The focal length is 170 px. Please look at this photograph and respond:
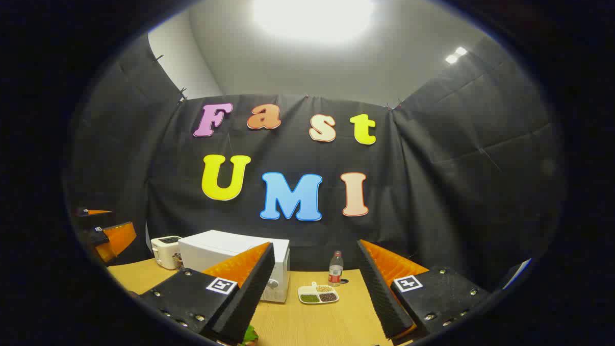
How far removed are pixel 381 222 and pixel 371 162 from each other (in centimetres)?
45.4

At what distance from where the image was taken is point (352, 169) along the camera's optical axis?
99.9 centimetres

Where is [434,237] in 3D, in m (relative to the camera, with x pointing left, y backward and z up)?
(-0.659, -0.594, -0.380)

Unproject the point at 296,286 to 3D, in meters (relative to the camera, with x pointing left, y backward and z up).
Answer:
(0.056, -0.571, -0.581)

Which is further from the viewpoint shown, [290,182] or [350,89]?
[350,89]

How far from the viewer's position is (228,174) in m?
0.895

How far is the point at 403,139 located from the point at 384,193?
1.562 feet

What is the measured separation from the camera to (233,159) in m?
0.923

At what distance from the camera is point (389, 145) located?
42.05 inches

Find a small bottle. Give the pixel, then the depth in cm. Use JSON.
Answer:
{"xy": [335, 269], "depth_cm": 59.3}

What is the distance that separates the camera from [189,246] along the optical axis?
0.419 meters

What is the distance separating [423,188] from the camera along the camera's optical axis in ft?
2.519

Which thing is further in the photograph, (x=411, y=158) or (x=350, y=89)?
(x=350, y=89)

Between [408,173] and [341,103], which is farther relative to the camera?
[341,103]

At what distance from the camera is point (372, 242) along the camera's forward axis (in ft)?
2.802

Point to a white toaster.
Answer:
[163,251]

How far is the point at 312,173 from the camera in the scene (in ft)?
3.165

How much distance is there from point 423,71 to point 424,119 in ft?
5.773

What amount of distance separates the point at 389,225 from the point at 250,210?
83.9 cm

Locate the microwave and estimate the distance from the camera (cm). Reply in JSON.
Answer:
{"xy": [214, 251], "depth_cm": 42.8}
